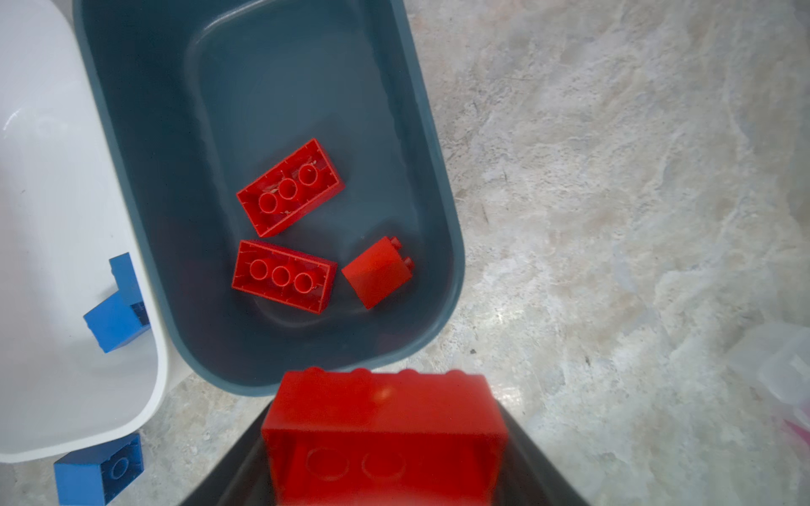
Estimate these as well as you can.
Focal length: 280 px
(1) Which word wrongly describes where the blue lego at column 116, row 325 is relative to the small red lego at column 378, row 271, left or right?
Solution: right
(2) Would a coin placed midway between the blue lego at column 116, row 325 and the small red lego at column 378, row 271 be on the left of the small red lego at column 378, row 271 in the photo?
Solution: yes
